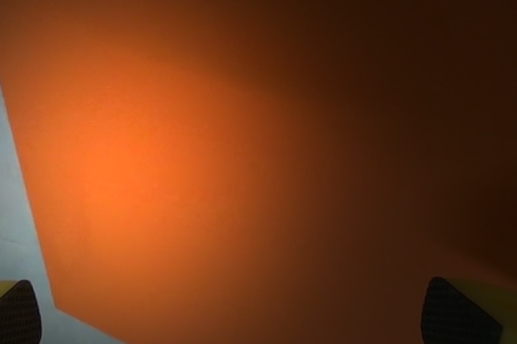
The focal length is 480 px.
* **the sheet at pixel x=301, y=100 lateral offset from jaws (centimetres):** 1.7 right
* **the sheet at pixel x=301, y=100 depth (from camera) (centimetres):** 11.5
